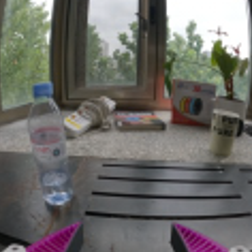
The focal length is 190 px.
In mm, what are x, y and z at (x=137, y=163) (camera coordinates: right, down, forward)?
(30, 95, 471)

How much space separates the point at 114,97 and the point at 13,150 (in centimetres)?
68.6

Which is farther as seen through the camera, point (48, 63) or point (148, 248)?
point (48, 63)

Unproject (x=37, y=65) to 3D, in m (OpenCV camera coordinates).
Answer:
(-0.548, -0.400, 1.034)

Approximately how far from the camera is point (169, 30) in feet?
3.430

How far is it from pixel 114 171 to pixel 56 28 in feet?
3.397

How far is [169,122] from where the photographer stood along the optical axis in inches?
34.55

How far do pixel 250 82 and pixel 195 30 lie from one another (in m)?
0.522

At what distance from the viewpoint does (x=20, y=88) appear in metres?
0.974

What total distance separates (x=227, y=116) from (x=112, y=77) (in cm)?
79.3

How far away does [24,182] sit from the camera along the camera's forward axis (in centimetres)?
37.1

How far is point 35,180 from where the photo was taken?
38.3 cm

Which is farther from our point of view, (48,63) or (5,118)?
(48,63)

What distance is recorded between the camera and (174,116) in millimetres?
858

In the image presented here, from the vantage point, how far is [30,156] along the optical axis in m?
0.497

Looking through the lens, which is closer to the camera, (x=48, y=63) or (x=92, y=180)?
(x=92, y=180)

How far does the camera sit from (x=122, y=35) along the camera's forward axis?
3.456ft
